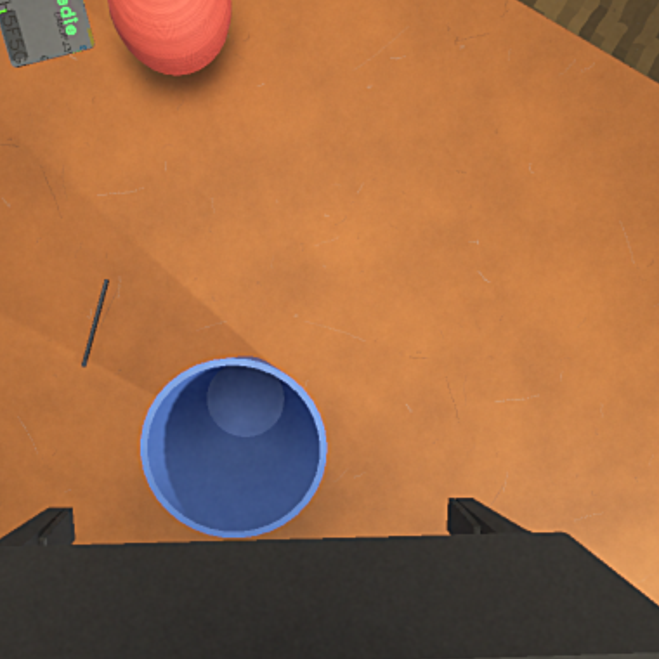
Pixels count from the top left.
For the TCP to reach the driver bit, what translation is needed in the TCP frame?
a) 11.0 centimetres left, 4.3 centimetres up, 18.5 centimetres forward
b) 11.0 centimetres right, 4.3 centimetres down, 18.5 centimetres forward
c) 11.0 centimetres left, 4.3 centimetres down, 18.5 centimetres forward
d) 11.0 centimetres right, 4.3 centimetres up, 18.5 centimetres forward
a
How far ahead along the tool axis is the ball from the TCP?
a) 12.9 centimetres
b) 6.3 centimetres
a
which way to nudge the arm for the card, left or right
a) right
b) left
b
Need to align with the ball: what's my horizontal and vertical correction?
a) 4.4 centimetres right, 20.4 centimetres down
b) 4.4 centimetres left, 20.4 centimetres down
c) 4.4 centimetres left, 20.4 centimetres up
d) 4.4 centimetres right, 20.4 centimetres up
c
Left/right offset of the surface at (172, 65) with respect to the end effector?
a) 4.8 centimetres left
b) 4.8 centimetres right
a
Report the depth value at the card.
a) 67.3 centimetres
b) 18.3 centimetres
c) 28.2 centimetres
d) 43.6 centimetres
c
how far to the cup from the fingertips
a) 37.7 centimetres
b) 24.9 centimetres
c) 16.5 centimetres
d) 10.9 centimetres
c
Does reaching the surface at (214, 247) mean moving the hand left or right?
a) right
b) left
b
